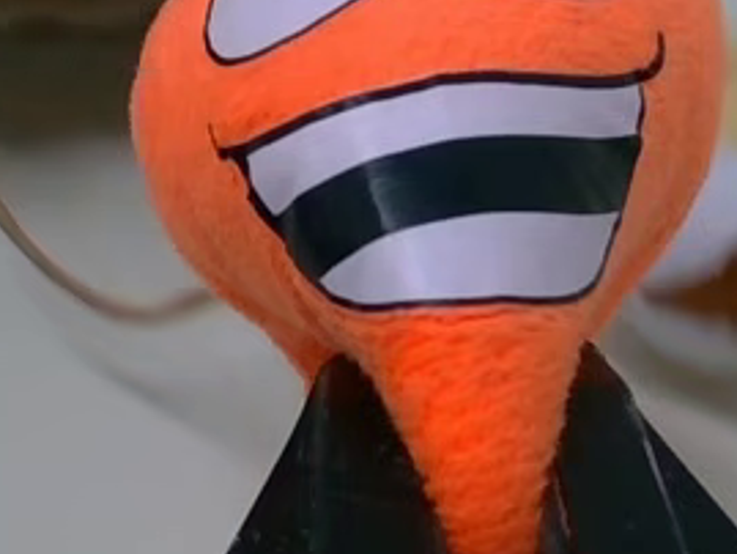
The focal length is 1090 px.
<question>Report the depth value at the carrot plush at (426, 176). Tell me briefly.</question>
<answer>Approximately 0.08 m.</answer>
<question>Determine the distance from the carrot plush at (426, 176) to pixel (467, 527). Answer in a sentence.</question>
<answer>It comes to 0.03 m.</answer>
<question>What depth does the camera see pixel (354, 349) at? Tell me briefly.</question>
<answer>Depth: 0.08 m.</answer>
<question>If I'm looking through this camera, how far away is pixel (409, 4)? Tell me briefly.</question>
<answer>Around 0.09 m.</answer>
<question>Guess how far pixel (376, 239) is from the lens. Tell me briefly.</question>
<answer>Approximately 0.08 m.</answer>
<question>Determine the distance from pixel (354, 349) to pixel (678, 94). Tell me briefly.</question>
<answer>Just about 0.04 m.</answer>
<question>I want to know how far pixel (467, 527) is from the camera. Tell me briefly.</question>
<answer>Maybe 0.07 m.</answer>
